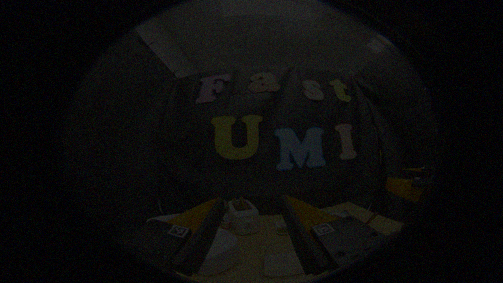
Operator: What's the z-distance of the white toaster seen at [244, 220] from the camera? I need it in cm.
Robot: 51.4 cm
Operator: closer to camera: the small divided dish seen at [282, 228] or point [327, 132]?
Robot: the small divided dish seen at [282, 228]
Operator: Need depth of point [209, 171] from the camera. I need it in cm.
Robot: 84.2 cm
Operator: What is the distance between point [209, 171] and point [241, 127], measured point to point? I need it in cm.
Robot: 43.4 cm
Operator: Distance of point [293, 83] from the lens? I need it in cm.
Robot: 96.5 cm
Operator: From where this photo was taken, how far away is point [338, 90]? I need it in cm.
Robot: 87.4 cm
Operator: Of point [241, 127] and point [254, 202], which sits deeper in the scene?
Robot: point [241, 127]
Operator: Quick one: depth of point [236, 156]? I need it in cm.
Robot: 85.7 cm
